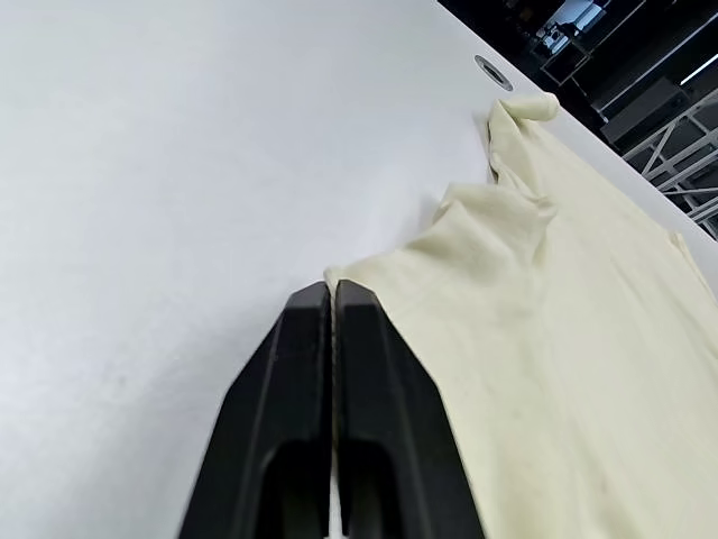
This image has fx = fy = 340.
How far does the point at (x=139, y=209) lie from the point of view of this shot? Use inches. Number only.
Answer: 4
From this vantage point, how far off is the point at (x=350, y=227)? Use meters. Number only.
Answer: 0.15
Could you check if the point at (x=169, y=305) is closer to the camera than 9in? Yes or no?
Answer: yes
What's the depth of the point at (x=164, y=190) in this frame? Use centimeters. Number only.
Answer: 11
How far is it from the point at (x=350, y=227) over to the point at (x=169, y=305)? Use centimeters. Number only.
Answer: 8
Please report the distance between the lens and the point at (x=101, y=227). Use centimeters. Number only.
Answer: 10
